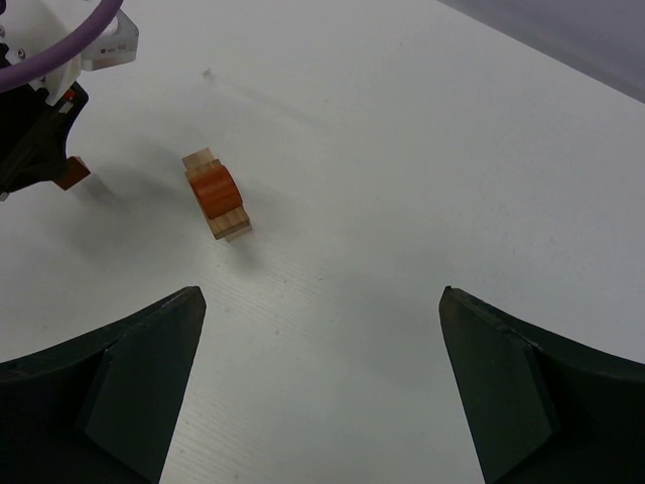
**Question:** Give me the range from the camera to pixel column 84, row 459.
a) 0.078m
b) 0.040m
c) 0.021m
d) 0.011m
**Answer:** a) 0.078m

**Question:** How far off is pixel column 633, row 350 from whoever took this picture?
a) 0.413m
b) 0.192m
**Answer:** a) 0.413m

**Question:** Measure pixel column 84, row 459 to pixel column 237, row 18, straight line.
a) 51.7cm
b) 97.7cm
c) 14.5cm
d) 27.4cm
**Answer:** a) 51.7cm

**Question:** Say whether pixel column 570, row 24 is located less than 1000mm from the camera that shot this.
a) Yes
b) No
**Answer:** a) Yes

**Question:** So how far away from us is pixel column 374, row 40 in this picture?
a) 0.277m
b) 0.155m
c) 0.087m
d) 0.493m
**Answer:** d) 0.493m

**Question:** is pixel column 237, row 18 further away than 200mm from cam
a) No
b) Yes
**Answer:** b) Yes

